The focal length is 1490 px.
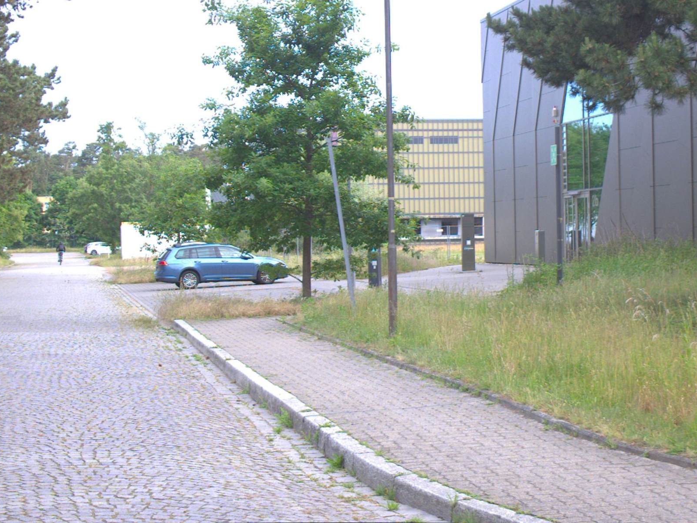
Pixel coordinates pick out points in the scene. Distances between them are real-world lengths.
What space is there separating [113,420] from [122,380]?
4.44 metres

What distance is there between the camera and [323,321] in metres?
23.2

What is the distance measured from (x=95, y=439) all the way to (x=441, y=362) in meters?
4.94

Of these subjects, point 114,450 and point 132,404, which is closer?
point 114,450

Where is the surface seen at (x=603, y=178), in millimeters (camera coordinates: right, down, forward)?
(8328, -2705, 48880)

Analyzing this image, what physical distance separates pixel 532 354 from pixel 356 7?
1623cm

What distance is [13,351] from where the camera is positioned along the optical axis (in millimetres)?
21382

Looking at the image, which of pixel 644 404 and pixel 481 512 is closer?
pixel 481 512

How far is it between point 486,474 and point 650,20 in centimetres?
1275

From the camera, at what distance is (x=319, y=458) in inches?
442

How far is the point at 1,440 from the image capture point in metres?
11.6

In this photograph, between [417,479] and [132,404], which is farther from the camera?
[132,404]

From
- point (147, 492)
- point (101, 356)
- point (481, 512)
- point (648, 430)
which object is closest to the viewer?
point (481, 512)

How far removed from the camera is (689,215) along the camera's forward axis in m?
41.8

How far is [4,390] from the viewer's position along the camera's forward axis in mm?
15651

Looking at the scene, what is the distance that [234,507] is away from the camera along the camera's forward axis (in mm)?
8863

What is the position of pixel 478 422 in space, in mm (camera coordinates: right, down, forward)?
(1015, 1256, 11698)

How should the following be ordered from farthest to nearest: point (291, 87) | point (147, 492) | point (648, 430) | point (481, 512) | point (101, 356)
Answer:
point (291, 87)
point (101, 356)
point (648, 430)
point (147, 492)
point (481, 512)

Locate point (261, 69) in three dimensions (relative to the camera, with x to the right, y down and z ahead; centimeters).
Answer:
(-179, -392, 3076)

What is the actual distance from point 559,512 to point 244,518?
1.81 m

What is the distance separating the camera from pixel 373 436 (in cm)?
1130

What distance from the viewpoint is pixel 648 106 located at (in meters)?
18.3

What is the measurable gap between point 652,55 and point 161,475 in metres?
13.2
